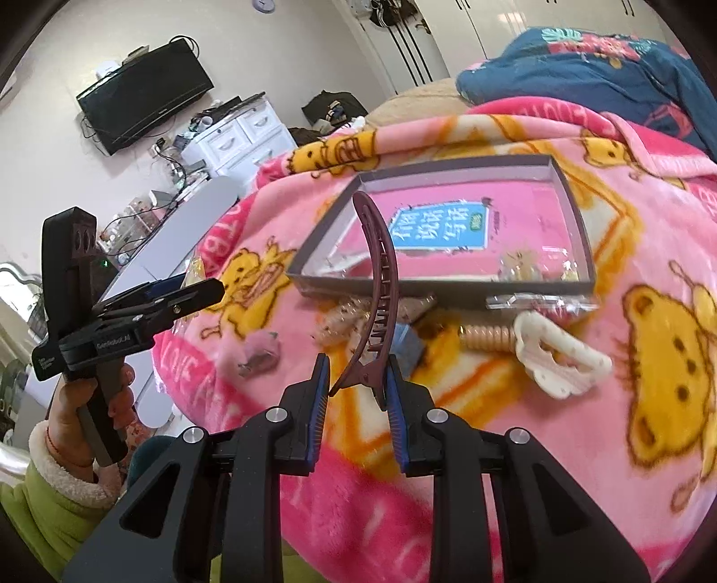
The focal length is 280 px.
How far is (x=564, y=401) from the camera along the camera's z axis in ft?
0.445

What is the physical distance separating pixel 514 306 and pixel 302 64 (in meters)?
2.655

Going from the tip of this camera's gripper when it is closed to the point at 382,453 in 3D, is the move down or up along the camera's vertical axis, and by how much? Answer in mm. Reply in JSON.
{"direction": "down", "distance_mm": 75}

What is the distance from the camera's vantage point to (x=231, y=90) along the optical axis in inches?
53.18

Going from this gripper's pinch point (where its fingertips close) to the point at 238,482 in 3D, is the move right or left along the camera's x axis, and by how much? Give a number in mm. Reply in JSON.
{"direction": "left", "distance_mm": 28}

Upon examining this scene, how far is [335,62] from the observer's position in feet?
6.694

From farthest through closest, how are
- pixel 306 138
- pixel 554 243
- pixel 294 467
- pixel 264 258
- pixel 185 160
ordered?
1. pixel 306 138
2. pixel 185 160
3. pixel 264 258
4. pixel 554 243
5. pixel 294 467

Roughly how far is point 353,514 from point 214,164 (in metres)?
1.477

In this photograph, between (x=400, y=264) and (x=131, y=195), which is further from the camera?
(x=131, y=195)

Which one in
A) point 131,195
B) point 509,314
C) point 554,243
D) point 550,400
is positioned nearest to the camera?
point 550,400

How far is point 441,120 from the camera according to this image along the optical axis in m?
0.401

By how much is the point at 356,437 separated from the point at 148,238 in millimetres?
1442

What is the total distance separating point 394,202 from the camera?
0.382m

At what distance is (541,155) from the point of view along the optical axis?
26.6cm

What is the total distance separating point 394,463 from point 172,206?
1508 mm

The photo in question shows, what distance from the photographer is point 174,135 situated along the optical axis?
3.706 ft

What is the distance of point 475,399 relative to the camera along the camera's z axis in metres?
0.170

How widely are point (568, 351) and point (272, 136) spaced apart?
1691mm

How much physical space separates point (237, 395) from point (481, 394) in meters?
0.231

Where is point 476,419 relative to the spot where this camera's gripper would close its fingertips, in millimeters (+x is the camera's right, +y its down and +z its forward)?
(80, 48, 31)

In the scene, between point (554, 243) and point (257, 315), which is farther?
point (257, 315)

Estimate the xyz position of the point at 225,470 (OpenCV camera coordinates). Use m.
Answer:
(-0.038, 0.050, 0.061)

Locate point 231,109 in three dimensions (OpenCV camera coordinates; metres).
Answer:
(-0.675, -1.001, 1.124)

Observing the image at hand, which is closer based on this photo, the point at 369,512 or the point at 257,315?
the point at 369,512

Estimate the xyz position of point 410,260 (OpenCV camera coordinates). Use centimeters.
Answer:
(5.7, -3.7, 28.9)

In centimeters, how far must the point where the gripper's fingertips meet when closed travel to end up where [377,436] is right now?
8.5

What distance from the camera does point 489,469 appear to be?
6.0cm
